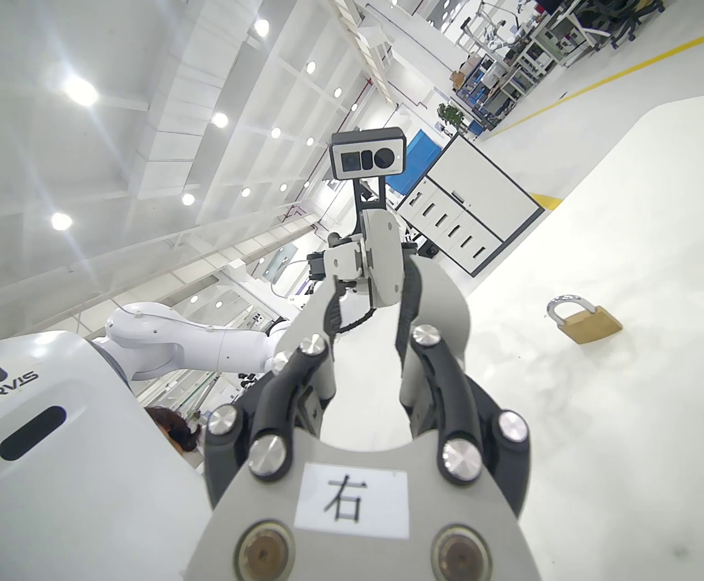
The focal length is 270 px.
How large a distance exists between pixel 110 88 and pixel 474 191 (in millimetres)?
3645

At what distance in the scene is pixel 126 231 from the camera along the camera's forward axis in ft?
11.551

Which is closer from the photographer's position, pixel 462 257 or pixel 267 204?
pixel 462 257

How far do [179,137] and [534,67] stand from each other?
6058mm

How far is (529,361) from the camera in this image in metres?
0.308

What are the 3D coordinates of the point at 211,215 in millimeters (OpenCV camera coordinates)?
(-2674, -1162, 4761)

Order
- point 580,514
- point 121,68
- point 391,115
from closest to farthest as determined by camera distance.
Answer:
point 580,514 < point 121,68 < point 391,115

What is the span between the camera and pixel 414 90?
5.739m

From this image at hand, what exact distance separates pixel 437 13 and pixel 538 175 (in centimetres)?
530.1

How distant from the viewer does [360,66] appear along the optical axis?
18.250ft

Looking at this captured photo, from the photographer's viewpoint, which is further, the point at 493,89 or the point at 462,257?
the point at 493,89

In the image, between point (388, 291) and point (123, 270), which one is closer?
point (388, 291)

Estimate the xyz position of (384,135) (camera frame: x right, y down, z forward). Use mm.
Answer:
(25, -123, 224)

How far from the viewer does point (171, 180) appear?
3.496 m

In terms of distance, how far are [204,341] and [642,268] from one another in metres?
0.657

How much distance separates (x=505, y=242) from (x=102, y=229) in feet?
15.325

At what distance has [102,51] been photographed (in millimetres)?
2117

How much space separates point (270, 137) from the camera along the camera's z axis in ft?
15.389

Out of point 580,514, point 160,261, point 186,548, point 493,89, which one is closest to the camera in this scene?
point 580,514

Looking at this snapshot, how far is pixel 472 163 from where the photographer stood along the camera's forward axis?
1.872 m

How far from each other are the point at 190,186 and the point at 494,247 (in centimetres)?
433.1

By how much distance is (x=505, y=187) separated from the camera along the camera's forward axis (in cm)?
187.3

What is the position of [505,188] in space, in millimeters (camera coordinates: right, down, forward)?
(1084, -649, 1877)
